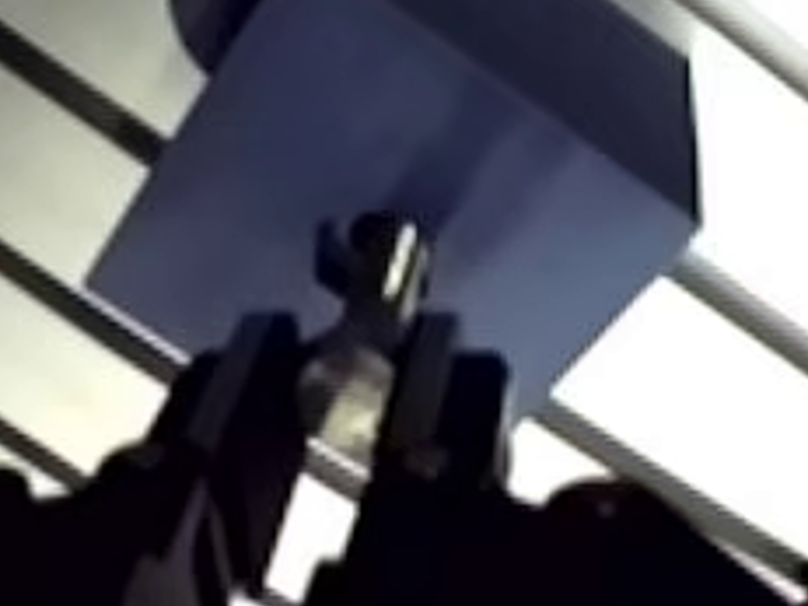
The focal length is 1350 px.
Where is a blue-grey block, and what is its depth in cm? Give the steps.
Location: (438, 89)
Edges: (225, 57), (606, 324)
Size in the image = sqrt((606 - 225)**2 + (324 - 57)**2) = 465 px
Real size ~ 7.2 cm
Distance = focal length * real size / size in the image = 1350 * 7.2 / 465 = 20.9 cm
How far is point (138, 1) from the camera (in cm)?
26.5
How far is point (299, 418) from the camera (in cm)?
16.9
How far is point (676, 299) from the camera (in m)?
0.293
